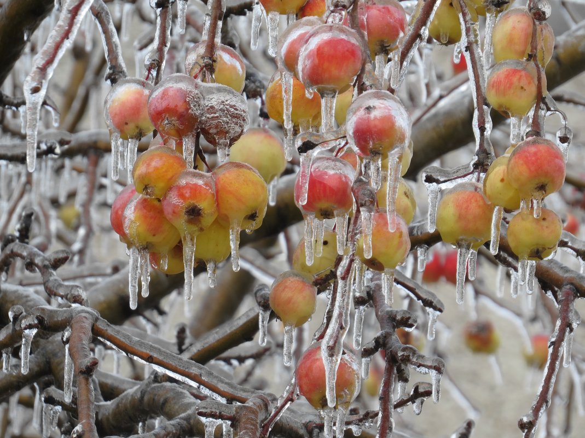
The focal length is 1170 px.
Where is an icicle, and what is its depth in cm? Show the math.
Location: (392, 186)
Edges: (390, 231), (395, 149)
Size in pixels = √((395 − 390)² + (231 − 149)²) = 82 px
True size ≈ 3.7 cm
Distance from the camera = focal length × true size / size in pixels = 1170 × 3.7 / 82 = 52.8 cm
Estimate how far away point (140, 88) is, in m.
0.610
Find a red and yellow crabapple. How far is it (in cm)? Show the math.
Location: (318, 379)
Edges: (296, 369), (358, 389)
Size in pixels = √((358 − 296)² + (389 − 369)²) = 65 px
True size ≈ 3.2 cm
Distance from the camera = focal length × true size / size in pixels = 1170 × 3.2 / 65 = 57.6 cm
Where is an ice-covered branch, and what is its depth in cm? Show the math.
Location: (552, 359)
Edges: (528, 437), (574, 287)
Size in pixels = √((574 − 528)² + (437 − 287)²) = 157 px
True size ≈ 8.6 cm
Distance from the camera = focal length × true size / size in pixels = 1170 × 8.6 / 157 = 64.1 cm
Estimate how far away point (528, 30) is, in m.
0.605
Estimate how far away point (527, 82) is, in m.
0.591
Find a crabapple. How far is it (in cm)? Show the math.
Location: (330, 58)
Edges: (312, 89), (347, 27)
Size in pixels = √((347 − 312)² + (89 − 27)²) = 71 px
True size ≈ 3.2 cm
Distance from the camera = focal length × true size / size in pixels = 1170 × 3.2 / 71 = 52.7 cm
